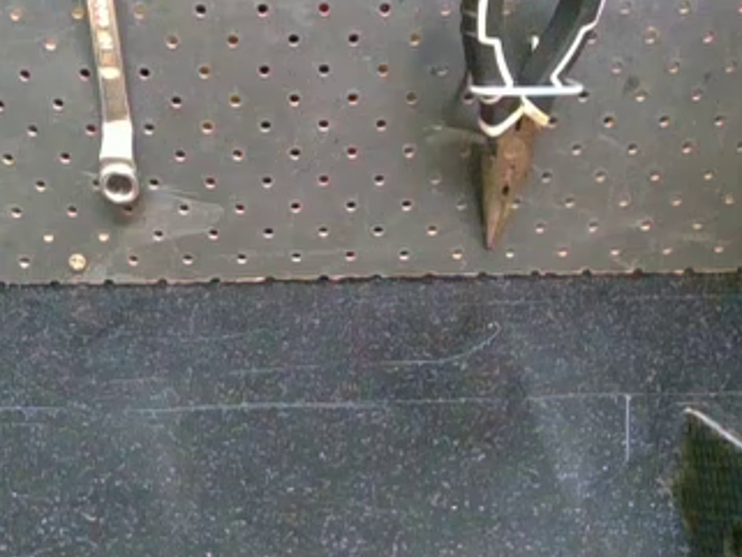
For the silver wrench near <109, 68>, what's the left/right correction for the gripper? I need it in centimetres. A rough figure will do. 10 cm to the left
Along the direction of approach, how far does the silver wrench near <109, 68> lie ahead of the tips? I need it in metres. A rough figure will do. 0.23 m
